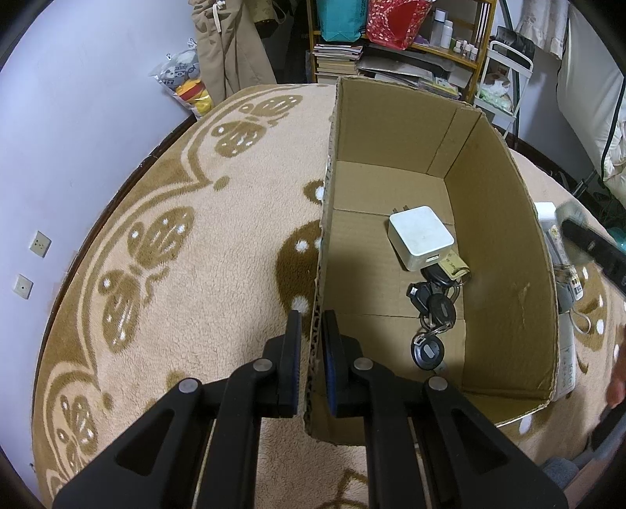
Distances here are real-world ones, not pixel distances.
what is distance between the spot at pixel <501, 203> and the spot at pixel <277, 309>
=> 20.7 centimeters
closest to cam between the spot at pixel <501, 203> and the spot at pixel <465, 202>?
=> The spot at pixel <501, 203>
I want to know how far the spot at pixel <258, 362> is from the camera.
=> 7.8 centimeters
